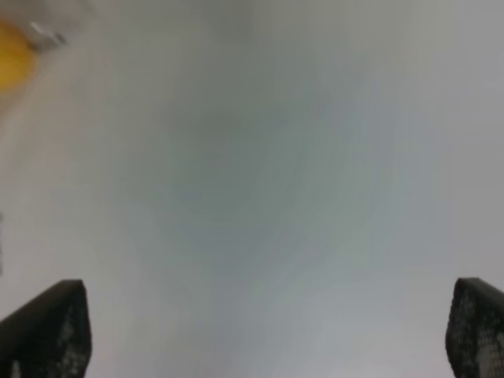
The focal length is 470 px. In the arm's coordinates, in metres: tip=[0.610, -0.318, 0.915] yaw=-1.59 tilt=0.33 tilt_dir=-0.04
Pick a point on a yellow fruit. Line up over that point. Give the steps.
Yellow fruit: pixel (12, 51)
Spot straight below the gripper: (255, 219)
Error right in the picture ≈ -0.133 m
Error up in the picture ≈ 0.099 m
Picture right, in the arm's axes = (cos(yaw), sin(yaw)) = (cos(-1.59), sin(-1.59)) = (-0.019, -1.000)
Picture up, in the arm's axes = (-sin(yaw), cos(yaw)) = (1.000, -0.019)
Move = error right * picture right + error up * picture up = -0.133 * (-0.019, -1.000) + 0.099 * (1.000, -0.019) = (0.102, 0.131) m
Target = tip + move = (0.610, -0.318) + (0.102, 0.131) = (0.712, -0.187) m
Length of the move = sqrt(0.102^2 + 0.131^2) = 0.166 m
Lined up before the move (within 0.02 m)? 0.166 >= 0.02, so no
